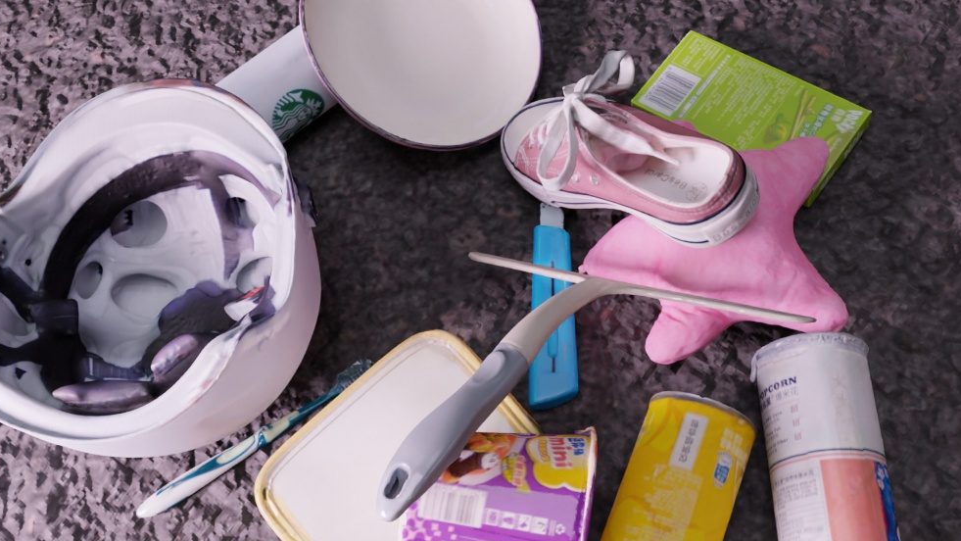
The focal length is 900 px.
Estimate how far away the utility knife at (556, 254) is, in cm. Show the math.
Opposite edges: (553, 206), (553, 408)
Physical size across the line of sight: about 14.3 cm
Apparent size = 408 - 206 = 202 px
Distance = focal length * physical size / apparent size = 900 * 14.3 / 202 = 63.7 cm
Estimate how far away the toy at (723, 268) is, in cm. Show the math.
Opposite edges: (822, 140), (652, 360)
Physical size across the line of sight: about 19.1 cm
Apparent size = sqrt((822 - 652)^2 + (360 - 140)^2) = 278 px
Distance = focal length * physical size / apparent size = 900 * 19.1 / 278 = 61.8 cm
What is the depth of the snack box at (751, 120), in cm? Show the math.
Opposite edges: (666, 57), (845, 160)
Physical size across the line of sight: about 15.5 cm
Apparent size = sqrt((845 - 666)^2 + (160 - 57)^2) = 207 px
Distance = focal length * physical size / apparent size = 900 * 15.5 / 207 = 67.4 cm
